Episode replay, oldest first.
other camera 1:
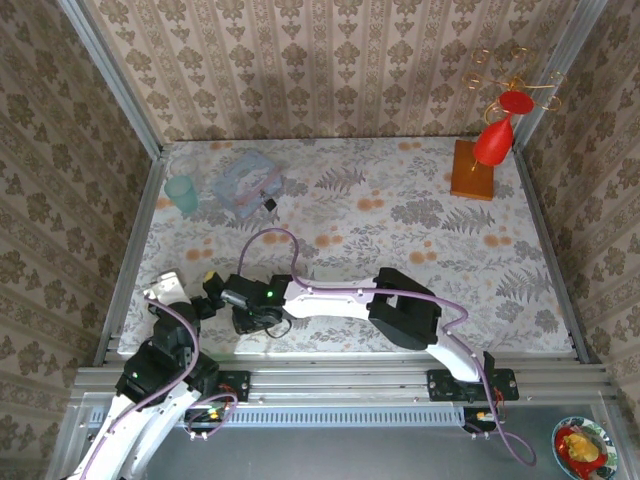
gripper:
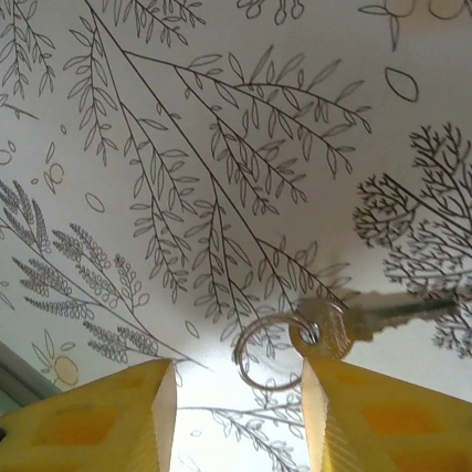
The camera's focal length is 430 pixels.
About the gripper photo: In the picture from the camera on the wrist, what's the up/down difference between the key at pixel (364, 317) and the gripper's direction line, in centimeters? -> up by 0.5 centimetres
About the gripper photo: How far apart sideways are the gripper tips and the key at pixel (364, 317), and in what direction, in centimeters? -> right by 3.0 centimetres
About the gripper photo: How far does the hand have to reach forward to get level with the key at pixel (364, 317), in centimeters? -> 1.4 centimetres
